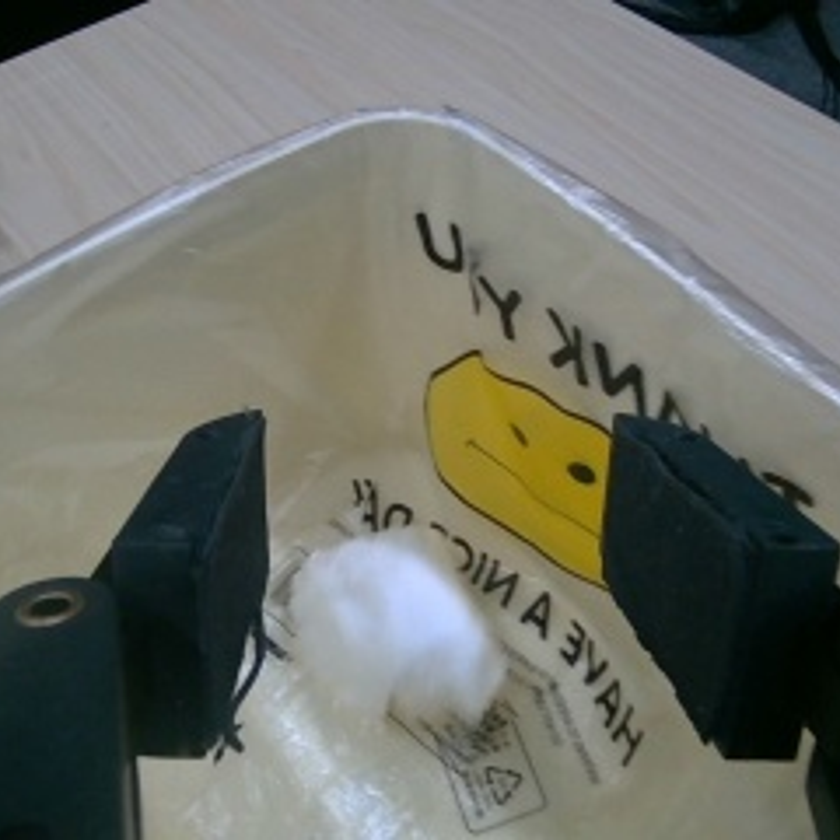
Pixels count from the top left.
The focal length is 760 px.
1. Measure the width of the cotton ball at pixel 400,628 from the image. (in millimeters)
approximately 52 mm
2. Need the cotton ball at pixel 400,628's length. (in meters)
approximately 0.075 m
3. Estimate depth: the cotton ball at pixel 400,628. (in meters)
approximately 0.237 m
